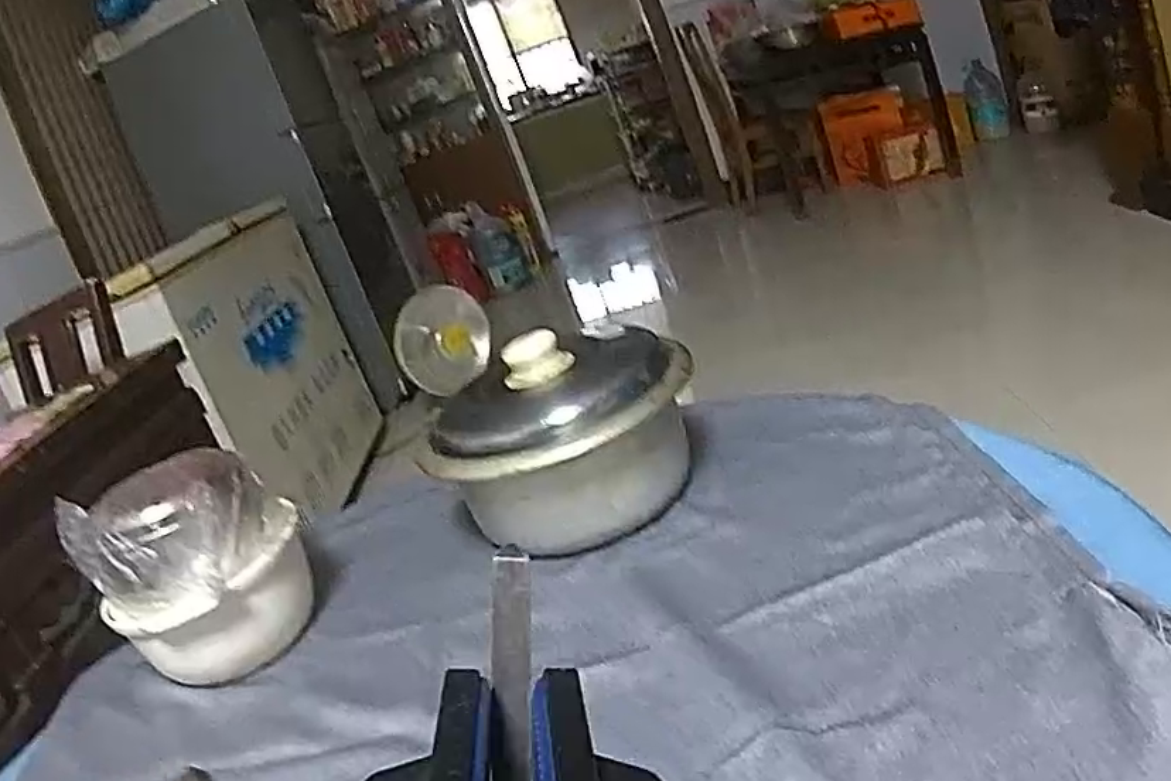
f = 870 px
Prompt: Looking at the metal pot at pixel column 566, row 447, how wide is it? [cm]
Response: 19.4 centimeters.

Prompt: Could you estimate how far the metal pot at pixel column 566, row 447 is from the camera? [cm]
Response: 58.5 centimeters.

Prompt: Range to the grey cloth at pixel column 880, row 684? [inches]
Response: 16.1 inches.

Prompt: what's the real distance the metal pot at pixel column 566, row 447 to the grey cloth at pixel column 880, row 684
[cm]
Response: 26.3 centimeters.

